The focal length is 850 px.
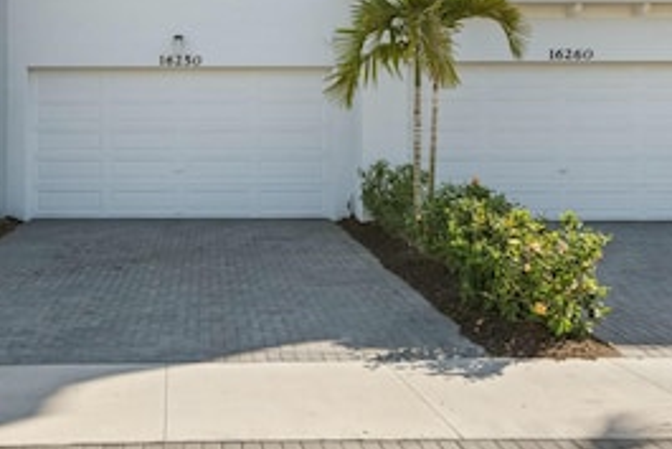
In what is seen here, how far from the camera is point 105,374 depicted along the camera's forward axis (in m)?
5.66

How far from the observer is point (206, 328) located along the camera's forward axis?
6.94 m

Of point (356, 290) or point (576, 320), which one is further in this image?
point (356, 290)

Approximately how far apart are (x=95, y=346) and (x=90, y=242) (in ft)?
15.5

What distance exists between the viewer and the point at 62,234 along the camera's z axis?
11.3 m

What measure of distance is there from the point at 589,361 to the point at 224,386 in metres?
2.64

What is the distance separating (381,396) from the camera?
5.51m

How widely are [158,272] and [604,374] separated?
4611mm

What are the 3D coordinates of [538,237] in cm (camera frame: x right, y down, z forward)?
(150, 7, 687)

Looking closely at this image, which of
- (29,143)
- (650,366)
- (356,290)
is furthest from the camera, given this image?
(29,143)

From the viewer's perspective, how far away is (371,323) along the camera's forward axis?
24.0 ft

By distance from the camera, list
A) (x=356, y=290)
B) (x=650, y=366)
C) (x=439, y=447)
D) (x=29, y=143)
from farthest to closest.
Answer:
(x=29, y=143) → (x=356, y=290) → (x=650, y=366) → (x=439, y=447)

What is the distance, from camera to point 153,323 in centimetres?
702

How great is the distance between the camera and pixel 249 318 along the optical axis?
7323 millimetres

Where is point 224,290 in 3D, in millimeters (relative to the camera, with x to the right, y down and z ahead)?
(-1102, 628, 8316)

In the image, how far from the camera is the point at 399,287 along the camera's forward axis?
8632mm

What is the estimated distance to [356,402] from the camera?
540 centimetres

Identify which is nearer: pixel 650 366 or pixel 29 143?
pixel 650 366

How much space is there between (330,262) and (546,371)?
3974 millimetres

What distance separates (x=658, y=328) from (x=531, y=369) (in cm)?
181

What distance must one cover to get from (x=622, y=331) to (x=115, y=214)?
786cm

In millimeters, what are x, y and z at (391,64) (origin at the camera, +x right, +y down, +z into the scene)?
(622, -1869, 9996)

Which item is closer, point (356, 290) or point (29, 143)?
point (356, 290)
